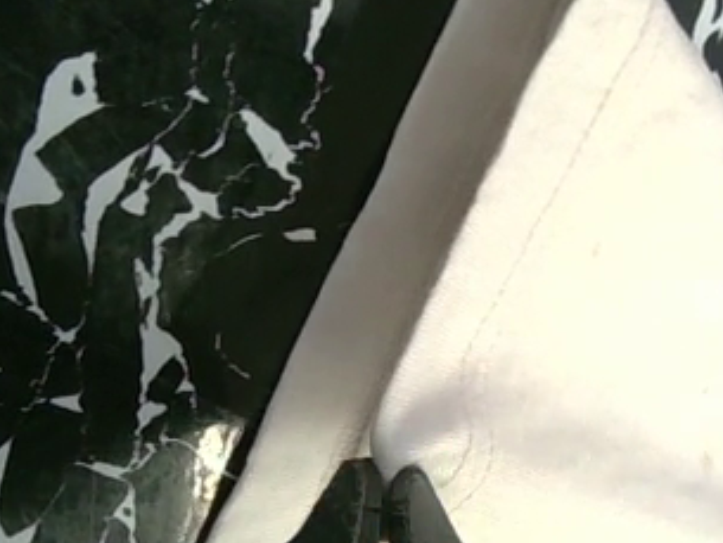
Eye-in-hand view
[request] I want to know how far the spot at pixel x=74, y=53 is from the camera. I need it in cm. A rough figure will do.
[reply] approx. 13 cm
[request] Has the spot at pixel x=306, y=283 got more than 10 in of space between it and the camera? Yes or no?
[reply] no
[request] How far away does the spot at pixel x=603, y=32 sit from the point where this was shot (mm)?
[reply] approx. 177 mm
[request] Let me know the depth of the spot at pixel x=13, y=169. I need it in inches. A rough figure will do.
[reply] approx. 5 in
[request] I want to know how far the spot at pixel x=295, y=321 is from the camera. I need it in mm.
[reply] approx. 161 mm
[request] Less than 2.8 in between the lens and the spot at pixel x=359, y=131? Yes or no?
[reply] no
